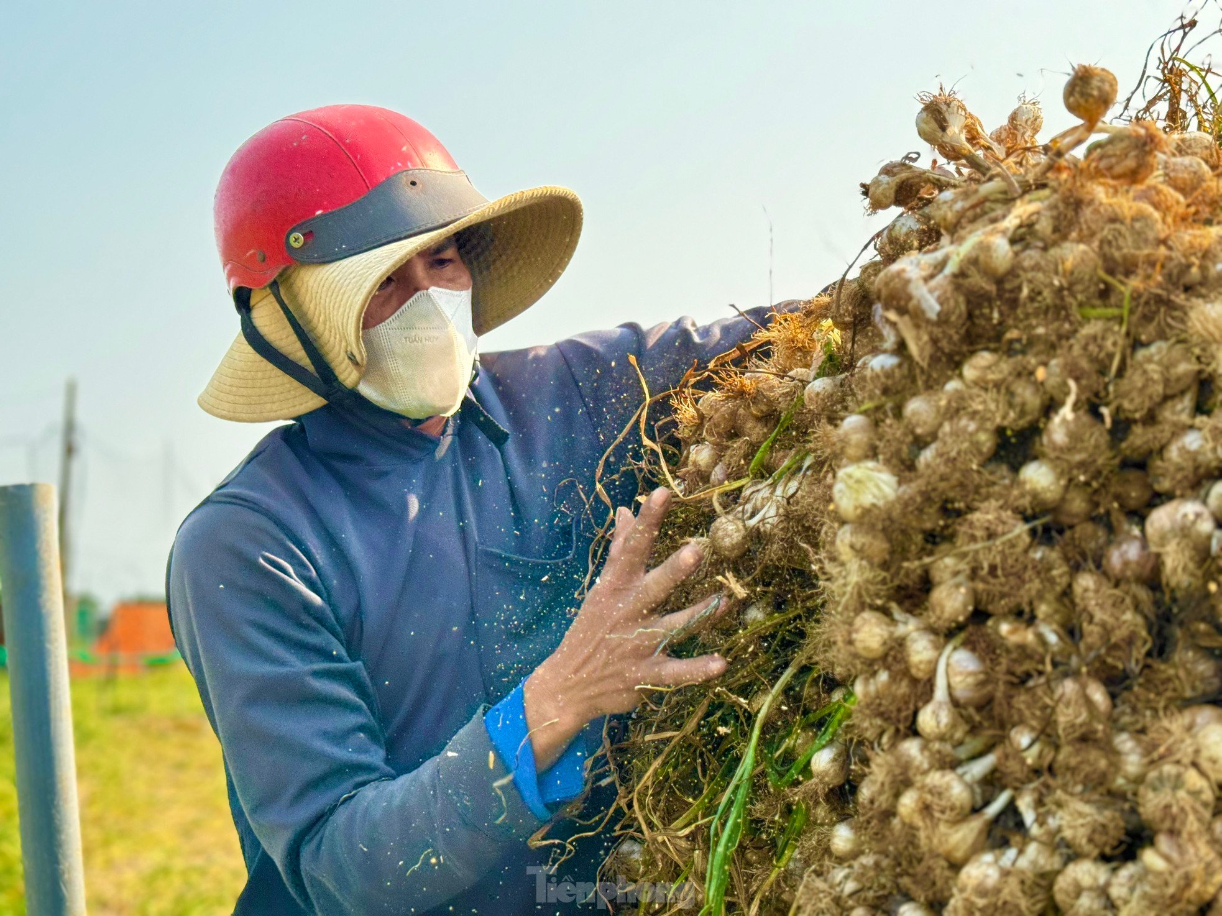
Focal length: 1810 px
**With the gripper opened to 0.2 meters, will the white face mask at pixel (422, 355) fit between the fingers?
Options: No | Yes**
Yes

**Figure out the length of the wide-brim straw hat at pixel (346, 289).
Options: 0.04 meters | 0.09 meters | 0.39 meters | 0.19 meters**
0.39 meters

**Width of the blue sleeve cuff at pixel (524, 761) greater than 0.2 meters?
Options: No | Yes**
No

